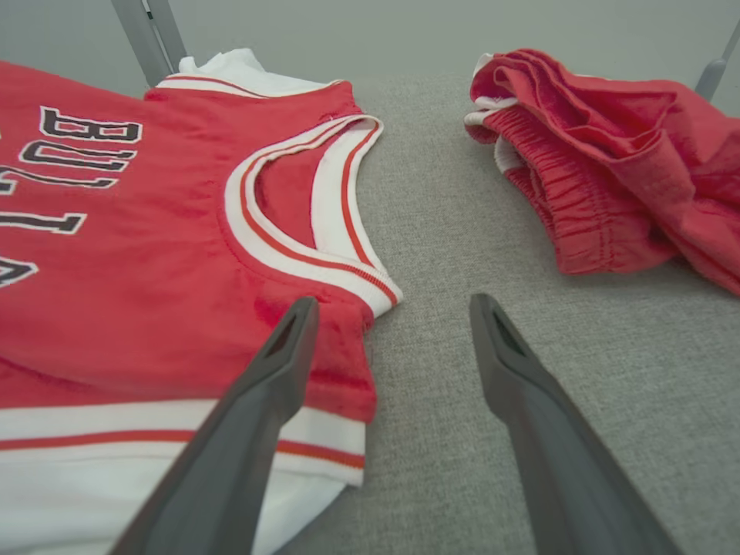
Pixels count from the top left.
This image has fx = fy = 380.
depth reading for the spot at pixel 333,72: 63.4 centimeters.
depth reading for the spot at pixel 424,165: 21.8 centimeters.
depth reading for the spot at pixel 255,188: 19.9 centimeters.
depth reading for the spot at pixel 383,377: 13.2 centimeters.
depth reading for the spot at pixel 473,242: 17.3 centimeters.
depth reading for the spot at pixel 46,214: 18.0 centimeters.
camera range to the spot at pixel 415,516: 10.7 centimeters.
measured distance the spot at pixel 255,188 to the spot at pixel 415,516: 16.4 centimeters.
